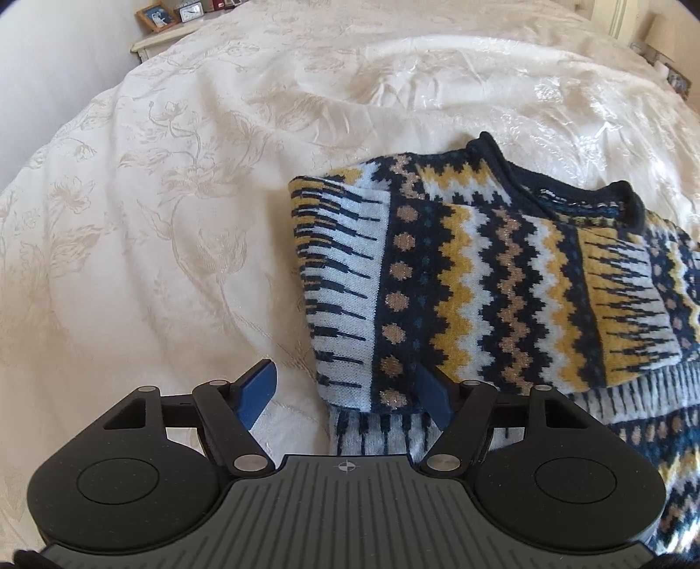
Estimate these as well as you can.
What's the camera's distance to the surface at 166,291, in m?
0.181
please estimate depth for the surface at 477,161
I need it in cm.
23.1
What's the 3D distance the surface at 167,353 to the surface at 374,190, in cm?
16.9
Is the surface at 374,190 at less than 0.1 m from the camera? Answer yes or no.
no
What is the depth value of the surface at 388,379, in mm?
157
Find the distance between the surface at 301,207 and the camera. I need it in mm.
188
